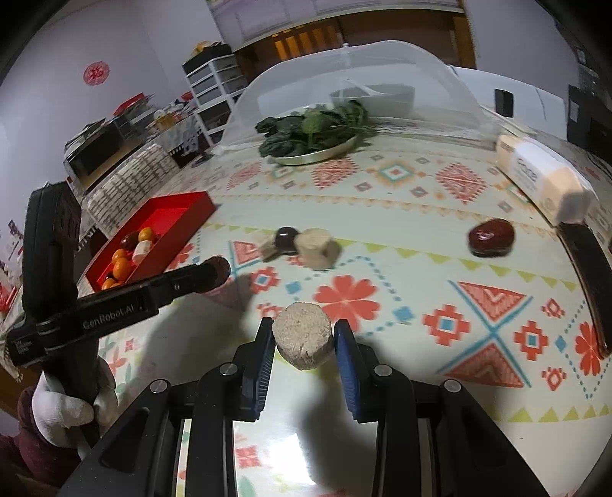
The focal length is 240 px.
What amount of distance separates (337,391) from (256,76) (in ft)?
6.393

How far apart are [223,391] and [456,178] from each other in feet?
1.072

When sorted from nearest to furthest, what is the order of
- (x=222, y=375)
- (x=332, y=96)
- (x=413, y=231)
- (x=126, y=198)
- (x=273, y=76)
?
1. (x=222, y=375)
2. (x=413, y=231)
3. (x=332, y=96)
4. (x=273, y=76)
5. (x=126, y=198)

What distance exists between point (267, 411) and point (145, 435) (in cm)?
11.6

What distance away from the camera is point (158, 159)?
0.741 metres

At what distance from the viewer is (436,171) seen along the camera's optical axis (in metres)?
0.265

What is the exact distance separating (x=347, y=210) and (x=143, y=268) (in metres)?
0.269

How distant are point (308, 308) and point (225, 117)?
1.697 m

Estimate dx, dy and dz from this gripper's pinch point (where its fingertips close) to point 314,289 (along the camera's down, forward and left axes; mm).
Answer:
(-14, 71, -9)

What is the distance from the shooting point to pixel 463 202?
8.48 inches

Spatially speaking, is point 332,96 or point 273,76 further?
point 273,76

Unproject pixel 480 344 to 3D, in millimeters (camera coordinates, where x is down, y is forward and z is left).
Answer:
(57, 124, -126)

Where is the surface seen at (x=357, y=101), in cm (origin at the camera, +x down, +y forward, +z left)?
(-29.3, 34.2, -10.0)

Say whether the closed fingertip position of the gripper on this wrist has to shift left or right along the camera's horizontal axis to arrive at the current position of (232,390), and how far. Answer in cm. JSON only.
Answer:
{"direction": "left", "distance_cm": 2.5}

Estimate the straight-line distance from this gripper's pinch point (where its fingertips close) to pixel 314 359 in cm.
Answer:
2.7

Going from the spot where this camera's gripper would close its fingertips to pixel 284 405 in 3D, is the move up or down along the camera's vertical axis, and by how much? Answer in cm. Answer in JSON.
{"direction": "down", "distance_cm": 6.2}

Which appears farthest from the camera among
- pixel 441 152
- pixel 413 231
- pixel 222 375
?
pixel 441 152

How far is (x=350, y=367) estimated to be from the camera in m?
0.081

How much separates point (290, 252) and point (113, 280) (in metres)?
0.295

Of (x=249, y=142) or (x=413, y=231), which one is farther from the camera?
(x=249, y=142)

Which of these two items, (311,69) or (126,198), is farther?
(126,198)

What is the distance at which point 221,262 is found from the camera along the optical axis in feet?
0.602

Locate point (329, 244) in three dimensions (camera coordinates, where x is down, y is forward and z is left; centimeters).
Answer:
(-1.7, 20.3, -2.3)

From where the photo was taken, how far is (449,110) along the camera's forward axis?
0.287 meters

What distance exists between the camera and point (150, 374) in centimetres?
18.4

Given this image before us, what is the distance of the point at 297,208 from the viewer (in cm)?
28.8

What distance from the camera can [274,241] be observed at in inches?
8.87
